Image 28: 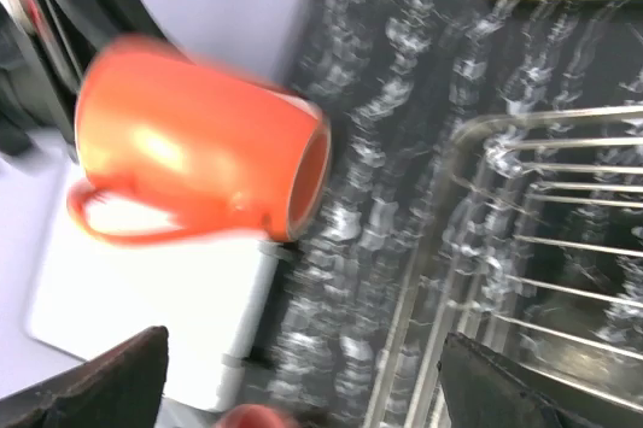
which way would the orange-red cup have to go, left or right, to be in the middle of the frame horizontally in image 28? Right
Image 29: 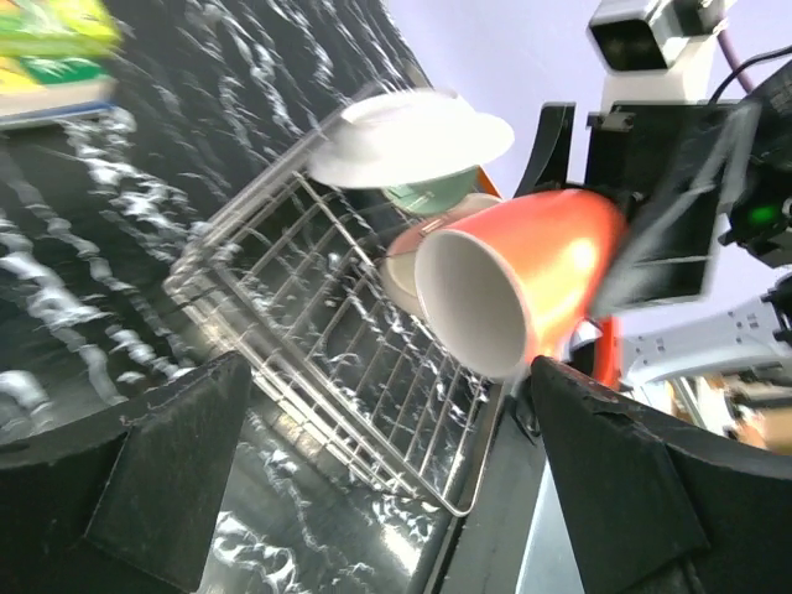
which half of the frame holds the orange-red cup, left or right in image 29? Right
